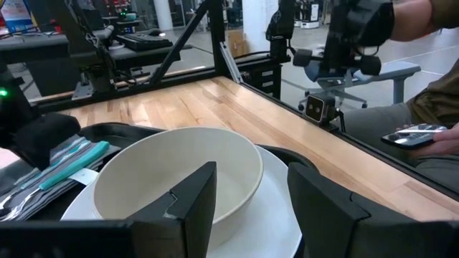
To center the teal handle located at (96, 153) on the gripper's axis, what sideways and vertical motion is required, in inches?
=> Left by 9.1 in, then down by 4.2 in.
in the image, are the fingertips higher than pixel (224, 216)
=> Yes.
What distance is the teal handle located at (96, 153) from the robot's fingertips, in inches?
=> 13.8 in.
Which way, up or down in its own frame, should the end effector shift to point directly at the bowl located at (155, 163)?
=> Down.
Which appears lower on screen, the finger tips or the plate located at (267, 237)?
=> The plate located at (267, 237).
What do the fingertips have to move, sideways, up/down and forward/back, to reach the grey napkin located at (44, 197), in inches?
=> Left by 10.2 in, then down by 5.2 in, then forward by 6.3 in.
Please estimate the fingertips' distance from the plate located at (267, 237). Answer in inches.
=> 6.4 in.
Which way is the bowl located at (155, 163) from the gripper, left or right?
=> Left.
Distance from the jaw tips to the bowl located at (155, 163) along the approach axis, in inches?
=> 7.0 in.
